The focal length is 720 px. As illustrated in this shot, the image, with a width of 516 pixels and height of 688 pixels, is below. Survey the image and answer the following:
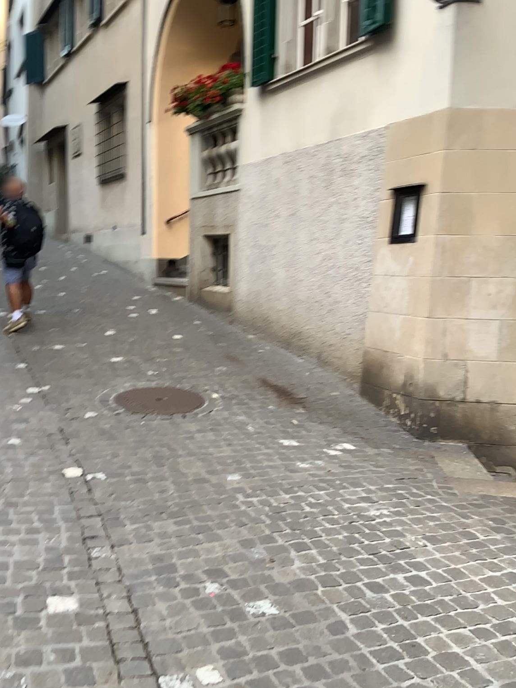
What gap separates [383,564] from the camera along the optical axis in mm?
3087

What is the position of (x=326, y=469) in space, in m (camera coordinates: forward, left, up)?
(4.33, -0.41, -0.75)

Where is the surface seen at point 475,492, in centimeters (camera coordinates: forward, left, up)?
(407, -121, -83)

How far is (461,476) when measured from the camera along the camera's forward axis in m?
4.39

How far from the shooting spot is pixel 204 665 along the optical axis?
2.32 metres

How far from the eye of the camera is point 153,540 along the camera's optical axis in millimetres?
3232

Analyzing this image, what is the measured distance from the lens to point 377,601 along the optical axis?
2.76 m

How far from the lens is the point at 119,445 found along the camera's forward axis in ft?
14.8

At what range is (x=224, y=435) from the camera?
4833mm

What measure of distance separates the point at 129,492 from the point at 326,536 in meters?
1.07

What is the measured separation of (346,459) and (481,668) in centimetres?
227

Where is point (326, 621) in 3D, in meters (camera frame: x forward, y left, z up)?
(2.60, -0.25, -1.00)

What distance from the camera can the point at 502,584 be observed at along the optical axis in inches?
115

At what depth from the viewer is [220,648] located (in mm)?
2421
